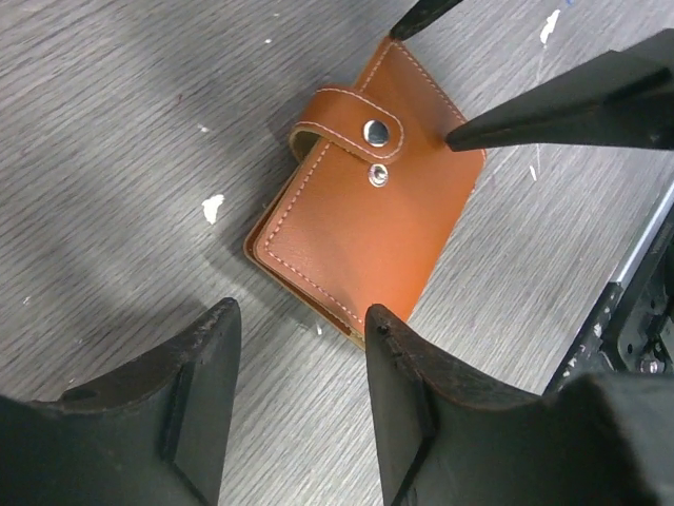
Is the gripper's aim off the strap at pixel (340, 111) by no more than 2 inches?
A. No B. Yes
B.
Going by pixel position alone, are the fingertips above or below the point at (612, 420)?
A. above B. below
A.
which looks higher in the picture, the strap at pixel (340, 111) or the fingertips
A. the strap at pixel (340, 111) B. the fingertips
A.
